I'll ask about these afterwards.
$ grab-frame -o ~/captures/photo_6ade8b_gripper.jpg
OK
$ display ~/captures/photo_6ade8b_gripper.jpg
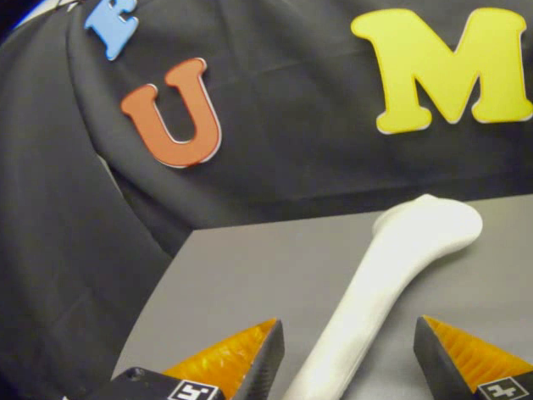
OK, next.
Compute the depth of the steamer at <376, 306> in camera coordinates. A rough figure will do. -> About 14 cm.
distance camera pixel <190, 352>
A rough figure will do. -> About 21 cm.
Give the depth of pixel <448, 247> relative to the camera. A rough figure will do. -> About 17 cm.
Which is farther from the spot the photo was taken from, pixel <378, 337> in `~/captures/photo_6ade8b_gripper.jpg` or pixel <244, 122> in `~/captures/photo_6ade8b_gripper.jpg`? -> Pixel <244, 122> in `~/captures/photo_6ade8b_gripper.jpg`.
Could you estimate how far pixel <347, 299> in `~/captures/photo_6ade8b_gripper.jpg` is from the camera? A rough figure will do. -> About 15 cm.
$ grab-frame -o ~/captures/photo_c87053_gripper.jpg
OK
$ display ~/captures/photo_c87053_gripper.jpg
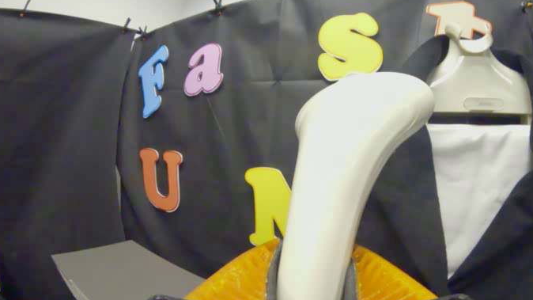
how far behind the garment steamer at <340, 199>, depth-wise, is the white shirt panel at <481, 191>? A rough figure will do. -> About 7 cm.
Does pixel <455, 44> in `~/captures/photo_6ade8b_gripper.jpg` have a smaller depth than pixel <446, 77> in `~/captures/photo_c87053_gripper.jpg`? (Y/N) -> N.
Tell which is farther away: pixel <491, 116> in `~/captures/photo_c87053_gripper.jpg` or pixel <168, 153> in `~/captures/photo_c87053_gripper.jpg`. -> Pixel <168, 153> in `~/captures/photo_c87053_gripper.jpg`.
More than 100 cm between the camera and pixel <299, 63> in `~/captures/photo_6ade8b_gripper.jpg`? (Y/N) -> N.
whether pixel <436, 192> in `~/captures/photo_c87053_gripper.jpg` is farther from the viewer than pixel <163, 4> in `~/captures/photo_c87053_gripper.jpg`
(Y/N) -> N.
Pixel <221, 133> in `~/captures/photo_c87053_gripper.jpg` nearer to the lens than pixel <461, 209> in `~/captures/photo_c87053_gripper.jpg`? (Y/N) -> N.
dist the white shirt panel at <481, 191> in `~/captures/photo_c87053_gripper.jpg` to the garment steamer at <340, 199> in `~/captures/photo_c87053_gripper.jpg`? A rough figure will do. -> About 20 cm.
